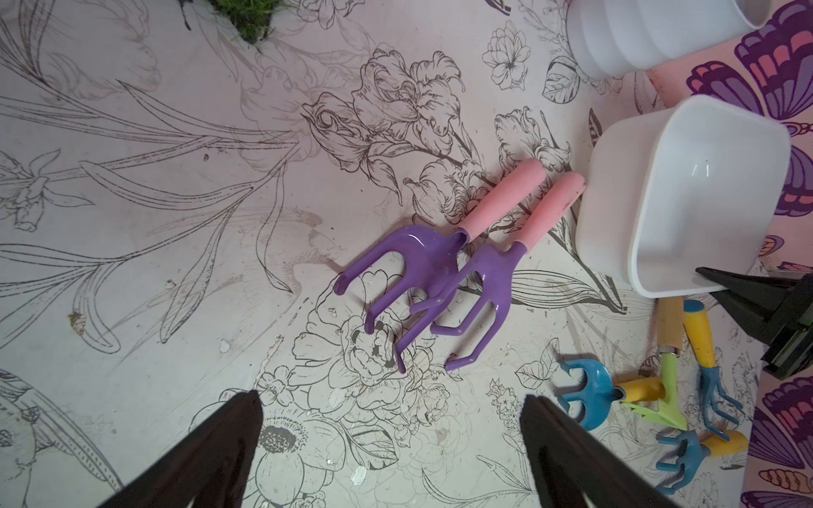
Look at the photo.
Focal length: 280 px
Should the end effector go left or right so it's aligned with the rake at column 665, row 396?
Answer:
Right, I think.
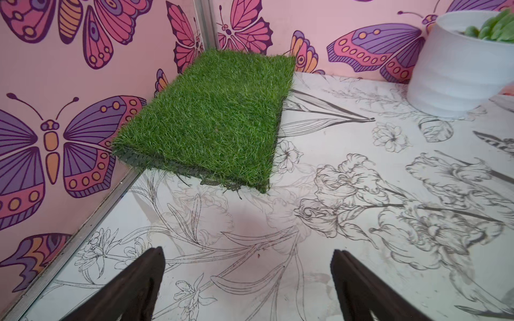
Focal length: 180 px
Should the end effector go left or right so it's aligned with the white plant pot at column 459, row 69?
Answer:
Right, I think.
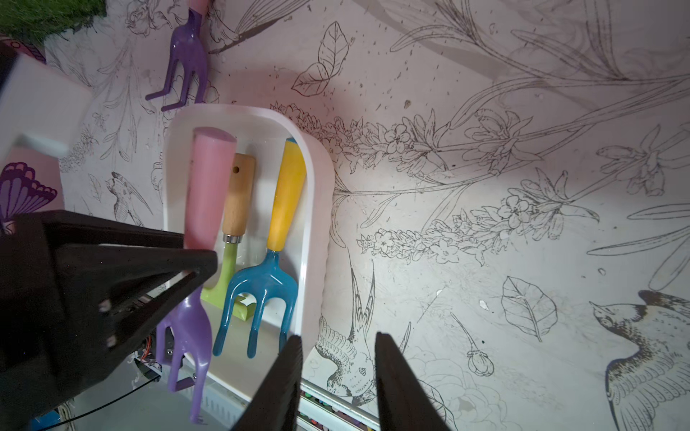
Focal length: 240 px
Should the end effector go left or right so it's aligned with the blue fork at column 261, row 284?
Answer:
Left, I think.
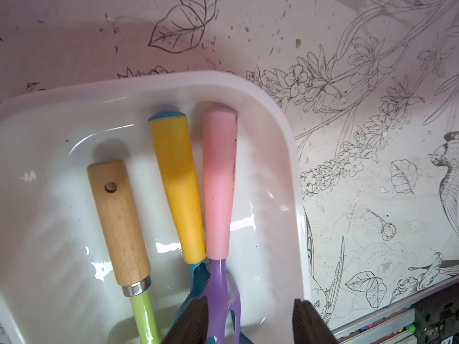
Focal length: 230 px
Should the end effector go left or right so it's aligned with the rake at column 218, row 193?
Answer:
Left, I think.
